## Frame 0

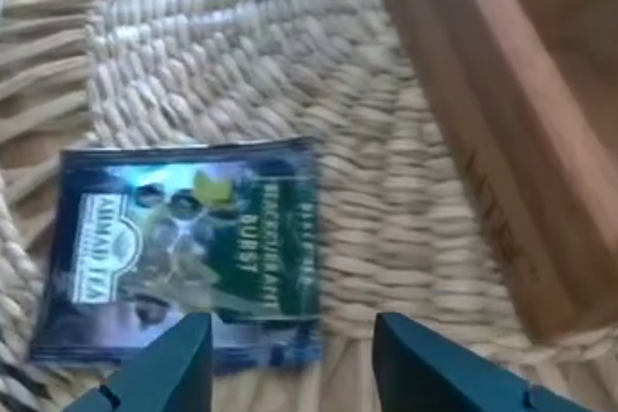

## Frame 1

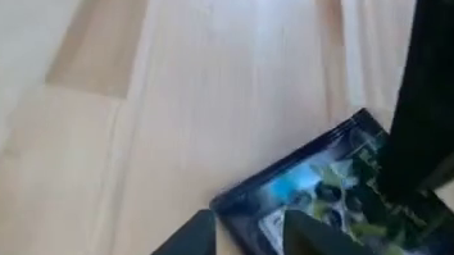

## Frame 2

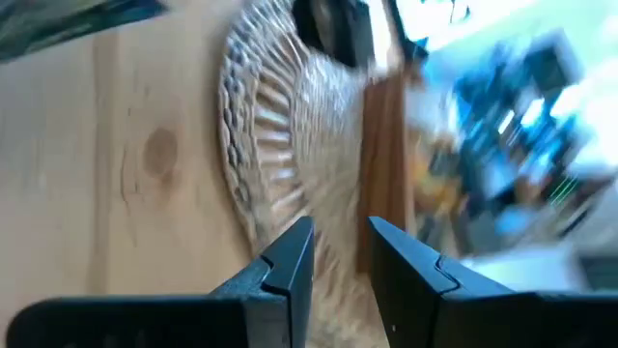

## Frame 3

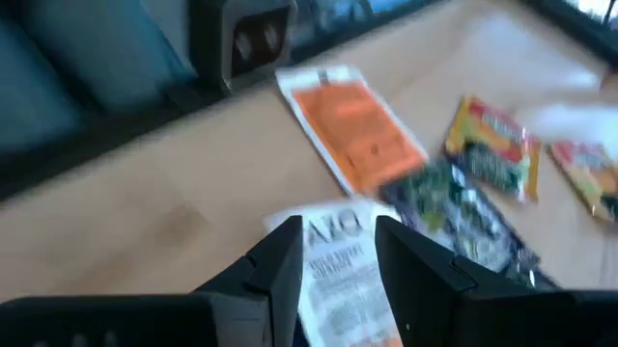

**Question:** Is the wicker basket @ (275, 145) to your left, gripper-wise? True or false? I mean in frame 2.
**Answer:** true

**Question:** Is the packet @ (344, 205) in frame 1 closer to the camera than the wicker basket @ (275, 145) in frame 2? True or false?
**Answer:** true

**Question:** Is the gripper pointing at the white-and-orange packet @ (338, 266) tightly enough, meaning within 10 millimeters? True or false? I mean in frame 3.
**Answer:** false

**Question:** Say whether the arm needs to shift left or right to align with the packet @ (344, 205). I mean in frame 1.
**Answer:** right

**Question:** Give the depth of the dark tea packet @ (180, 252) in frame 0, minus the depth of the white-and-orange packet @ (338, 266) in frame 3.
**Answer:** 31 millimeters

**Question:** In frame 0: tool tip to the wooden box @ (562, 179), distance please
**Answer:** 58 millimeters

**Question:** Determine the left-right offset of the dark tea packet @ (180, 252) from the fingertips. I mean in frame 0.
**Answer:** left by 29 millimeters

